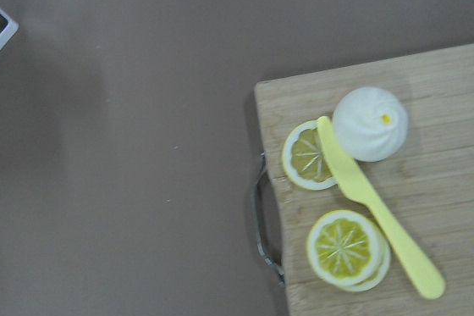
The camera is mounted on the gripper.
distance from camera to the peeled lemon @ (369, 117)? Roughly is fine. 30 cm
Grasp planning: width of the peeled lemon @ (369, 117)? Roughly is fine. 6 cm
